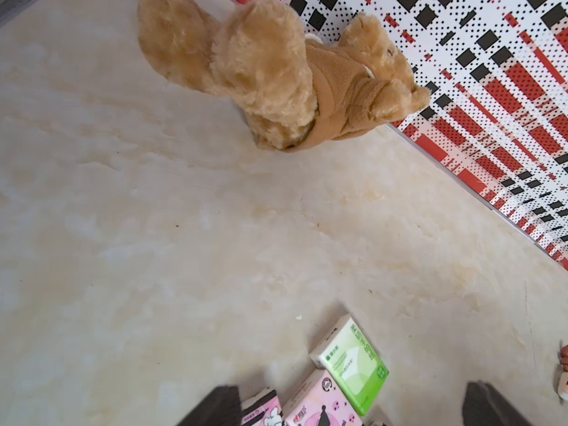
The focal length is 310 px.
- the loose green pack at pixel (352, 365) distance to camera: 30.0 cm.
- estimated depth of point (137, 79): 34.8 cm.
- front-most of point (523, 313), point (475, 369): Point (475, 369).
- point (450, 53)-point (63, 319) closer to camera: Point (63, 319).
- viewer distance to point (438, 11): 37.9 cm.
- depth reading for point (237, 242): 32.8 cm.
